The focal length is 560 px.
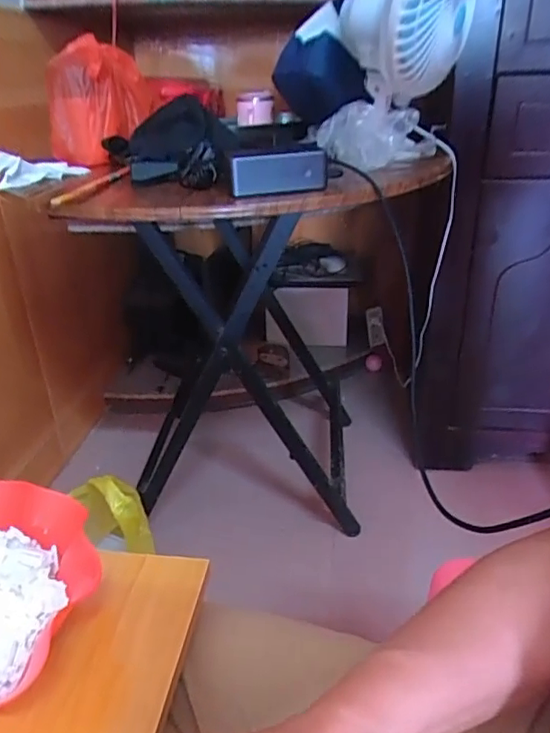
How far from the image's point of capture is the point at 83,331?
5.484 feet

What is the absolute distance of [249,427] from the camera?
1.509m

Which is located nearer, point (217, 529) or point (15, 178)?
point (15, 178)

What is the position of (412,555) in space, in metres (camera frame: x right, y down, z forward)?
(0.285, 0.391, 1.164)

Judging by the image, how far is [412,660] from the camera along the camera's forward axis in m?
0.316

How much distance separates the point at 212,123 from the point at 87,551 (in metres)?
0.789

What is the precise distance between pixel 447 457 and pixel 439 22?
0.910m

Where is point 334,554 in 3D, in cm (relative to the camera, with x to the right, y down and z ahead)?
(12.4, 39.4, 118.3)

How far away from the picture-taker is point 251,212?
698mm

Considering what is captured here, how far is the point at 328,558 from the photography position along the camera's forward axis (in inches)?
46.70

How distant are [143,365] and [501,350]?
1.099 meters

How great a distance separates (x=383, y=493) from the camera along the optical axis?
4.232ft

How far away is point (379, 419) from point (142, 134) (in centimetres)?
100.5

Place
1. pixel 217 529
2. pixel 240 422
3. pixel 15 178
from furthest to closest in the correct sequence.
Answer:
pixel 240 422
pixel 217 529
pixel 15 178

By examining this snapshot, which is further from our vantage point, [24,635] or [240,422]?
[240,422]

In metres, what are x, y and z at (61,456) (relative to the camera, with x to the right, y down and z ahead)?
(-0.542, 0.229, 1.430)

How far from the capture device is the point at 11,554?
43.3 centimetres

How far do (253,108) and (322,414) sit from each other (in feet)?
2.829

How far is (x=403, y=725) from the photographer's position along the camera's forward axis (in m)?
0.300

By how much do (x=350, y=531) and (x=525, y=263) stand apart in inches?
25.60

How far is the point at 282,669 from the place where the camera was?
431 millimetres

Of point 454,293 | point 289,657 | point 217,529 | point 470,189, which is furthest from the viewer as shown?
point 217,529

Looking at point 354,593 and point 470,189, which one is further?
point 354,593
